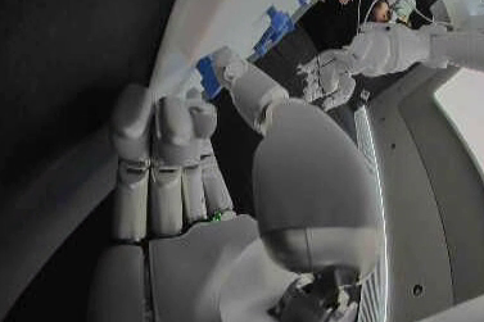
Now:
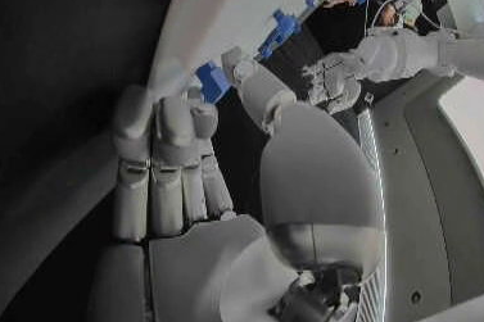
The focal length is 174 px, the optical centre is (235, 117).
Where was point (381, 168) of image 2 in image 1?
[379, 164]
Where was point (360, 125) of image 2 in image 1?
[356, 121]
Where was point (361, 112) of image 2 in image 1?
[357, 108]
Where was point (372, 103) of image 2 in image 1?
[369, 99]
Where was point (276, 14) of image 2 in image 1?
[269, 11]
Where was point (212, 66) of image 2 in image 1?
[212, 61]
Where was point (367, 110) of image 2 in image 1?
[363, 107]
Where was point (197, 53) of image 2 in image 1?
[198, 48]
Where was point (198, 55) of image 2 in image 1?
[199, 51]
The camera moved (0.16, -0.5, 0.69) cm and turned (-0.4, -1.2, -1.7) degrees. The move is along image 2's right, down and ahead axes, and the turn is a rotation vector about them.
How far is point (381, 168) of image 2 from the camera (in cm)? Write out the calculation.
In image 1: (379, 164)
Lens distortion: too large to triangulate
Estimated depth ~ 218.0 cm
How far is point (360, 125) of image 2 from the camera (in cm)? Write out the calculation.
In image 1: (356, 121)
Lens distortion: too large to triangulate
Estimated depth ~ 274.1 cm
